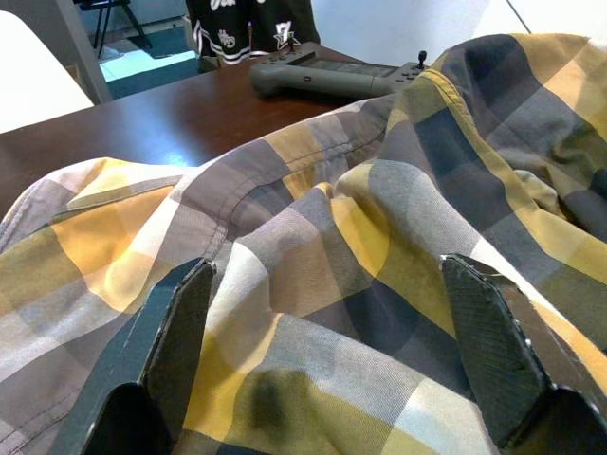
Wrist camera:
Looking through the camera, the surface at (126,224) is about 24.1 centimeters away.
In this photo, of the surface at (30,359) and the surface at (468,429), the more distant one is the surface at (30,359).
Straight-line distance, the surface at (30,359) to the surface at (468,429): 16.7 centimeters.
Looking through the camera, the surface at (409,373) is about 12.9 centimeters away.
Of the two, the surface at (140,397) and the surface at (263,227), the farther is the surface at (263,227).
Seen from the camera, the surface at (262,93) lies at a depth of 52.4 centimeters.
